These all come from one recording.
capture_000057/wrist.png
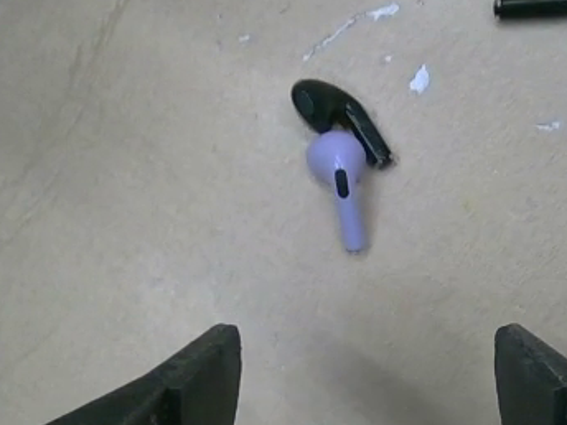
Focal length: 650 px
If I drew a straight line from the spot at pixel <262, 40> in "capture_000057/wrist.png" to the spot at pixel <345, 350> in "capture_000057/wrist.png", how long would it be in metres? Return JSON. {"value_m": 0.093}
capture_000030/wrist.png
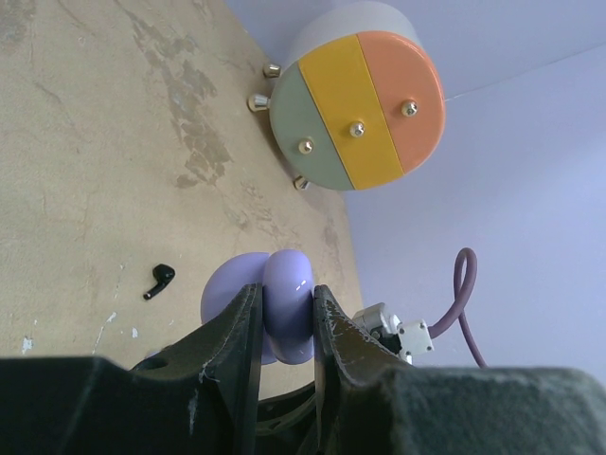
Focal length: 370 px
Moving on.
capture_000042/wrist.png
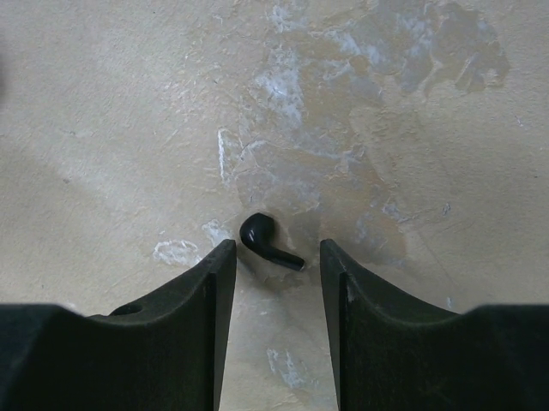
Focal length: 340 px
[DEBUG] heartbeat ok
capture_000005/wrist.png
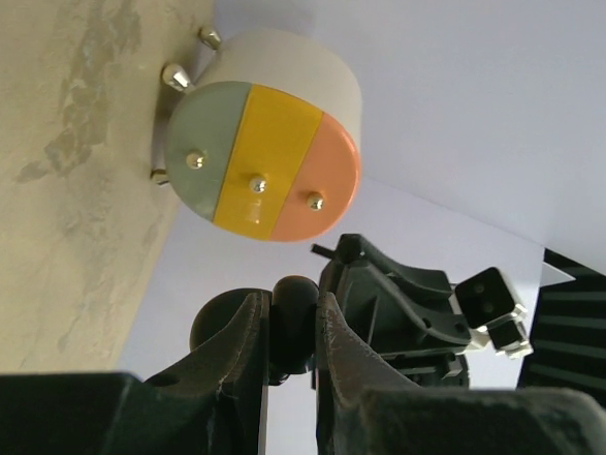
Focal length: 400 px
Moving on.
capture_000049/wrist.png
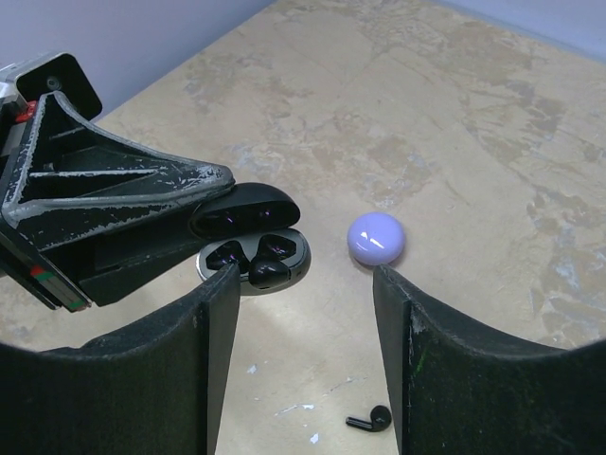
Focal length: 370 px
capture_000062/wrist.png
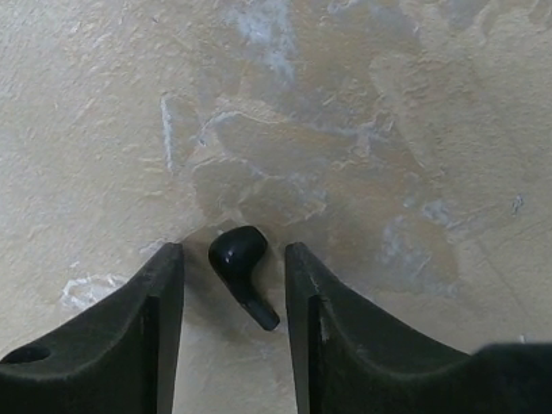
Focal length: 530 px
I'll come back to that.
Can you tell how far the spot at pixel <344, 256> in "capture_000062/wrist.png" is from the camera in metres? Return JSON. {"value_m": 0.156}
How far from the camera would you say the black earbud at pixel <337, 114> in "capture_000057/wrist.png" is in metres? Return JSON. {"value_m": 0.179}
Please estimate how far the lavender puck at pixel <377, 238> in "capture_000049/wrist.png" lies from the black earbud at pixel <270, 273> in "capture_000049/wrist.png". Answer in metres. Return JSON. {"value_m": 0.181}
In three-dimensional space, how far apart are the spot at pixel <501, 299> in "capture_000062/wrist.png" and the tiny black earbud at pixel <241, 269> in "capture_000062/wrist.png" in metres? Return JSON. {"value_m": 0.079}
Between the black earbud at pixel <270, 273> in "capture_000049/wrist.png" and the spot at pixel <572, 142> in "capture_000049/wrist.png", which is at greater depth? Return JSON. {"value": "spot at pixel <572, 142> in \"capture_000049/wrist.png\""}
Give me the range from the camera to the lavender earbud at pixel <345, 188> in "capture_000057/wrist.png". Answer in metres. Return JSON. {"value_m": 0.175}
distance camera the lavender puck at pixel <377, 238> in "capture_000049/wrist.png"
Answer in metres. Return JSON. {"value_m": 0.317}
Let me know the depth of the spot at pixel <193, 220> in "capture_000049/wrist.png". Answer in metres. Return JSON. {"value_m": 0.155}
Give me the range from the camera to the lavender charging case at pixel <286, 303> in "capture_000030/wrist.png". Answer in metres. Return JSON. {"value_m": 0.137}
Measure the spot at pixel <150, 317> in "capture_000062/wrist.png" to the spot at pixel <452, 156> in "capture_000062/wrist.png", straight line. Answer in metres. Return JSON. {"value_m": 0.098}
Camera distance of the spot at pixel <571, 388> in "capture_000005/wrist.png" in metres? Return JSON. {"value_m": 2.105}
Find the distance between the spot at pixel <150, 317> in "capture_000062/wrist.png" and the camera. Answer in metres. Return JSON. {"value_m": 0.094}
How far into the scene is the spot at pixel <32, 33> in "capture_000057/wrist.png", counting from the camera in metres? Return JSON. {"value_m": 0.221}
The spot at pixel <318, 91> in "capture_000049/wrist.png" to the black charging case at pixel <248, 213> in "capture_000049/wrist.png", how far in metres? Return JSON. {"value_m": 0.341}
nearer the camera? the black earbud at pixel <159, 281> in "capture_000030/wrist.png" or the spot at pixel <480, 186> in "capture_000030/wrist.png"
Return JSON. {"value": "black earbud at pixel <159, 281> in \"capture_000030/wrist.png\""}
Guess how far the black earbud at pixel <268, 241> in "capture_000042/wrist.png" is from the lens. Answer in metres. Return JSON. {"value_m": 0.152}
